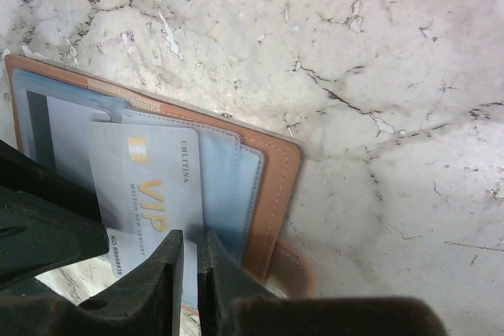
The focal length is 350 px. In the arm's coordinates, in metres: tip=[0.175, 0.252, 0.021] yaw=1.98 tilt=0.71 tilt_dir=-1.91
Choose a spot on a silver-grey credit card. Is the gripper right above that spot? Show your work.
Silver-grey credit card: pixel (145, 163)
Going straight down, the gripper lands at: (205, 226)
Offset right in the picture: about -0.025 m
Offset up in the picture: about 0.027 m
Picture right, in the arm's axes = (cos(yaw), sin(yaw)) = (cos(1.98), sin(1.98)) = (-0.398, 0.917)
Picture up, in the arm's axes = (-sin(yaw), cos(yaw)) = (-0.917, -0.398)
Move = offset right * picture right + offset up * picture up = -0.025 * (-0.398, 0.917) + 0.027 * (-0.917, -0.398) = (-0.015, -0.034) m
Target = tip + move = (0.175, 0.252) + (-0.015, -0.034) = (0.160, 0.218) m
Distance to move = sqrt((-0.015)^2 + (-0.034)^2) = 0.037 m
Lined up (within 0.02 m)? 0.037 >= 0.02, so no
